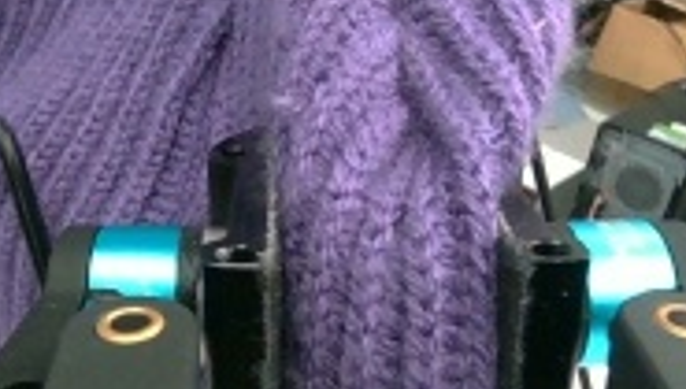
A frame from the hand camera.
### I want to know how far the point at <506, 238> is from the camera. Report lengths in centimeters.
Somewhere near 8.4 centimeters.

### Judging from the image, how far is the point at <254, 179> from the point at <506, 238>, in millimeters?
Roughly 27 millimeters.

